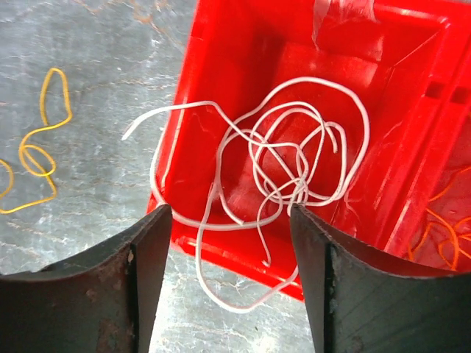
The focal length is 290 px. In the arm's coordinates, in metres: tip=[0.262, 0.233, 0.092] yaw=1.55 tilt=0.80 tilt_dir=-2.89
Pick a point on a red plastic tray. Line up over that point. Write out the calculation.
Red plastic tray: at (243, 66)
Spot straight below the gripper: (256, 189)
Gap right in the picture ≈ -0.006 m
Gap up in the picture ≈ 0.087 m
Picture right, in the arm's axes = (cos(yaw), sin(yaw)) = (cos(1.55), sin(1.55)) = (0.021, 1.000)
Picture up, in the arm's axes = (-sin(yaw), cos(yaw)) = (-1.000, 0.021)
Move = gap right * picture right + gap up * picture up = -0.006 * (0.021, 1.000) + 0.087 * (-1.000, 0.021) = (-0.087, -0.004) m
Target = tip + move = (0.262, 0.233) + (-0.087, -0.004) = (0.175, 0.229) m
Distance to move = sqrt((-0.087)^2 + (-0.004)^2) = 0.087 m
Lined up already (within 0.02 m)? 0.087 >= 0.02, so no
